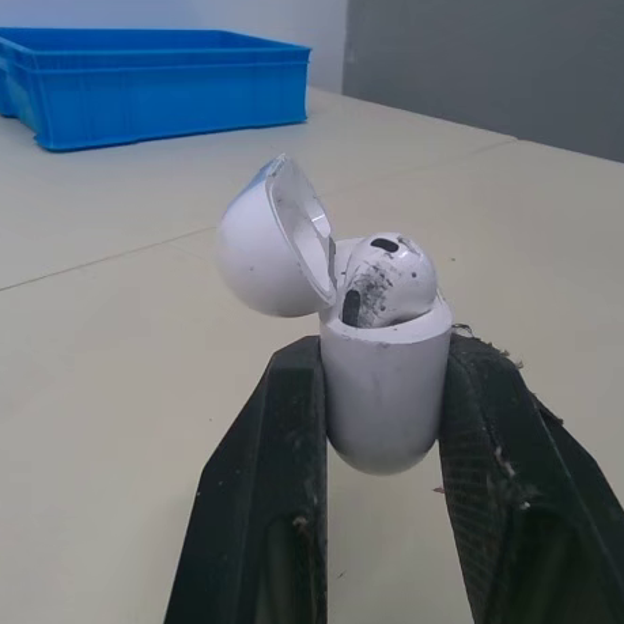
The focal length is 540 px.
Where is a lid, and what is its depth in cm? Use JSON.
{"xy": [276, 248], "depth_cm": 7.2}
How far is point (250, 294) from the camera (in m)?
0.077
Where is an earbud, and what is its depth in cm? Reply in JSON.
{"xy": [392, 282], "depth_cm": 7.6}
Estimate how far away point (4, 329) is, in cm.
24.5
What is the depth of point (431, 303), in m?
0.079
